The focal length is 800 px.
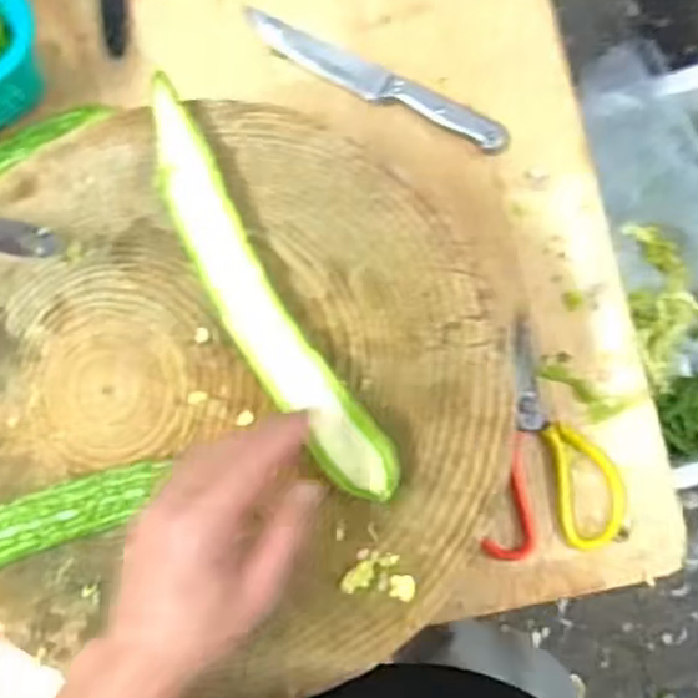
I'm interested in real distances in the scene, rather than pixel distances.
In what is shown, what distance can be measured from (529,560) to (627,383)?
16.2 centimetres

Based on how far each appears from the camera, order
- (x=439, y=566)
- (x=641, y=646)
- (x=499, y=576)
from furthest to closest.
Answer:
(x=641, y=646) → (x=499, y=576) → (x=439, y=566)

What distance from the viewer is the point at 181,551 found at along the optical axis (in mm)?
388

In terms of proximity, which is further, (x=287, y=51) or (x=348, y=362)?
(x=287, y=51)

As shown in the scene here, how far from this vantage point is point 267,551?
1.350 ft

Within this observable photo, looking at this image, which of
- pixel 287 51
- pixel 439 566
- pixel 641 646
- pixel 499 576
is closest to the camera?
pixel 439 566

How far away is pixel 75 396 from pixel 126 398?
37 mm

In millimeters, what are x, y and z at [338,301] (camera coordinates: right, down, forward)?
(-10, -29, 543)

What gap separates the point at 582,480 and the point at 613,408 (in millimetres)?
64

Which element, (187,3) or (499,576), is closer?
(499,576)

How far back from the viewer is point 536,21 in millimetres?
705

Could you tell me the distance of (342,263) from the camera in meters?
0.55

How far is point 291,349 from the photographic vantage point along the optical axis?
1.680 feet

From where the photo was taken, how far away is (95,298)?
0.55m

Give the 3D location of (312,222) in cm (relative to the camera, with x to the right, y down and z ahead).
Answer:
(-2.8, -8.2, 55.0)

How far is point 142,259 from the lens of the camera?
1.813 ft

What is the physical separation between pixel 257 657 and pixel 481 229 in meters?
0.39

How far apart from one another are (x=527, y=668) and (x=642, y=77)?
776 millimetres

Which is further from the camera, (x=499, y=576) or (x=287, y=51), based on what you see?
(x=287, y=51)

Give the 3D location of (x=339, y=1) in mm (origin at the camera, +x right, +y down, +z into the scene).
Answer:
(-13, -295, 730)

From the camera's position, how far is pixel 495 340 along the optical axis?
1.726 ft

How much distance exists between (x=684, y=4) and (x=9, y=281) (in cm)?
140.5

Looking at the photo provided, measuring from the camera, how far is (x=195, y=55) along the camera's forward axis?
72.8 cm
